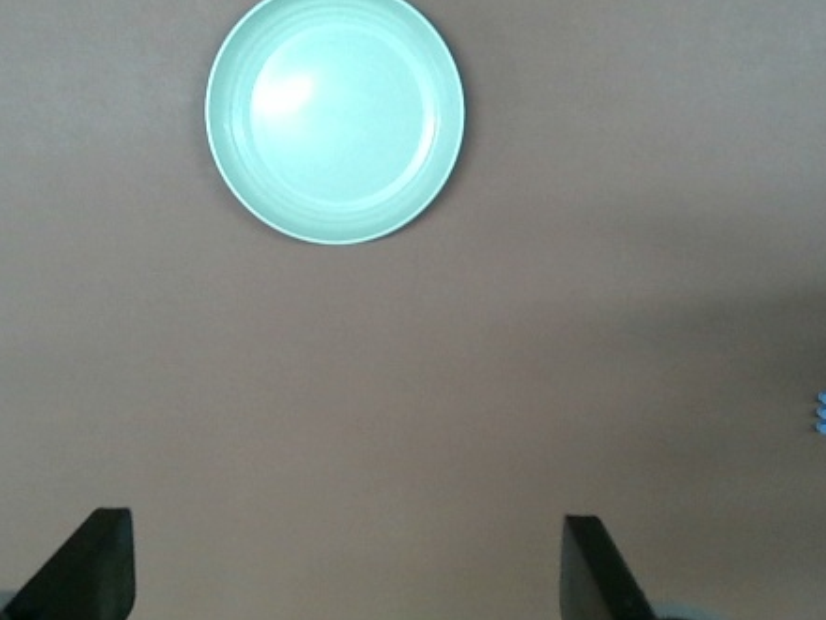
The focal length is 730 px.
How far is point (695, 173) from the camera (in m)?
0.592
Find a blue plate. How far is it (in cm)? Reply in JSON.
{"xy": [336, 93], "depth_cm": 57.6}
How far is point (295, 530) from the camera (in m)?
0.658
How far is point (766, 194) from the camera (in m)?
0.595
